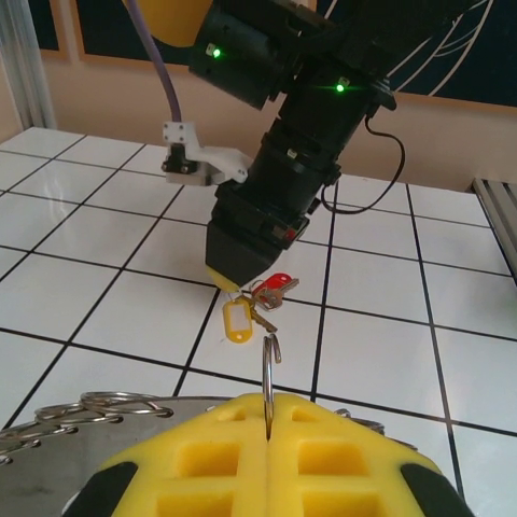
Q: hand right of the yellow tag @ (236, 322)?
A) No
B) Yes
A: B) Yes
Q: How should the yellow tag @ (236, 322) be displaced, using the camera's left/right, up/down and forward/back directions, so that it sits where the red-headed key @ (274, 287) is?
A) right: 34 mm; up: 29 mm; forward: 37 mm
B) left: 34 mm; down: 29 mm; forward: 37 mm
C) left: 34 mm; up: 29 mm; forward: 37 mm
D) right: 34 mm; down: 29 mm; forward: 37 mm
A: A) right: 34 mm; up: 29 mm; forward: 37 mm
